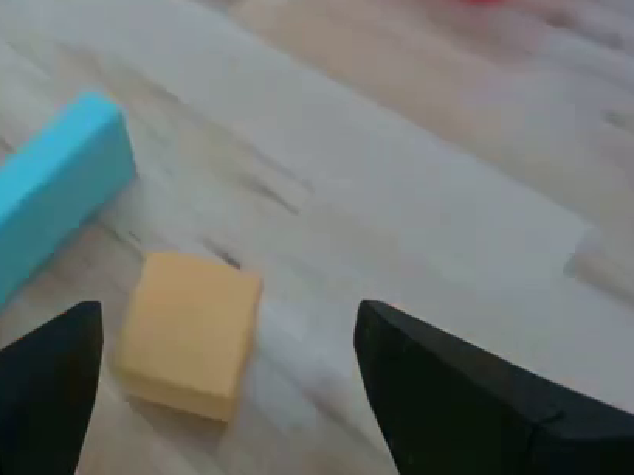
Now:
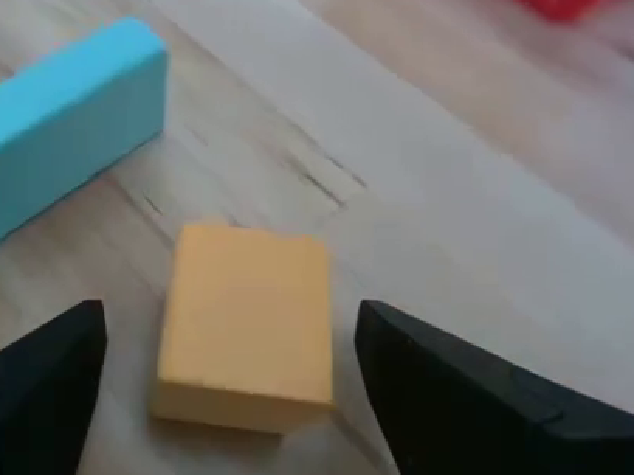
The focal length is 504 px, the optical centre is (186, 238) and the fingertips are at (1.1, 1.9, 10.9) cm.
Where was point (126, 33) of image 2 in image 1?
[84, 109]
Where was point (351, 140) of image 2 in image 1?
[298, 151]
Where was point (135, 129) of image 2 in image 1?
[110, 180]
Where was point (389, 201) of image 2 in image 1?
[336, 199]
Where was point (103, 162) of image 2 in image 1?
[87, 212]
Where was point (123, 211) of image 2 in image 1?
[112, 247]
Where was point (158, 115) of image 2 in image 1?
[128, 166]
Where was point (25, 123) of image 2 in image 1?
[13, 202]
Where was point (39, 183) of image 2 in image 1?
[40, 241]
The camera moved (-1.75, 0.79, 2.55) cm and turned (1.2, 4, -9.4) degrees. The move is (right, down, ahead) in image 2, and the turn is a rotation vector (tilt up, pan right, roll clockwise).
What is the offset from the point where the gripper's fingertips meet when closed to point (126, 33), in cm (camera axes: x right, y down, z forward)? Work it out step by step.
In image 1: (84, 109)
Lens distortion: small
Corrected for the turn = (84, 109) rotated by (-1.2, -4, 9.4) degrees = (70, 100)
Shift in y = 100 - 33 = 67 px
Pixels from centre = 100 - 238 = -138 px
Depth = (focal length * move down - pixels from centre * move ahead) / shift = (504 * 0.79 - (-138) * 2.55) / 67 = (398.16 - (-351.9)) / 67 = 750.06 / 67 = 11.2 cm
Right of the camera = (x - centre x) * depth / focal length = (126 - 186) * 11.2 / 504 = -1.3 cm
Down from the camera = (y - centre y) * depth / focal length = (33 - 238) * 11.2 / 504 = -4.6 cm
From the fingertips = (right, down, depth) - fingertips = (-1.3, -4.6, 11.2) - (1.1, 1.9, 10.9) = (-2.4, -6.5, 0.3) cm
Between the fingers? no
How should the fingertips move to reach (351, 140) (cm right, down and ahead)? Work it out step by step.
In image 1: (298, 151)
Lens distortion: small
Corrected for the turn = (298, 151) rotated by (-1.2, -4, 9.4) degrees = (273, 179)
Shift in x = 273 - 351 = -78 px
Pixels from centre = 273 - 186 = 87 px
Depth = (focal length * move right - pixels from centre * move ahead) / shift = (504 * (-1.75) - 87 * 2.55) / (-78) = (-882 - 221.85) / (-78) = -1103.85 / (-78) = 14.2 cm
Right of the camera = (x - centre x) * depth / focal length = (351 - 186) * 14.2 / 504 = 4.6 cm
Down from the camera = (y - centre y) * depth / focal length = (140 - 238) * 14.2 / 504 = -2.8 cm
From the fingertips = (right, down, depth) - fingertips = (4.6, -2.8, 14.2) - (1.1, 1.9, 10.9) = (3.5, -4.7, 3.3) cm
Between the fingers? no
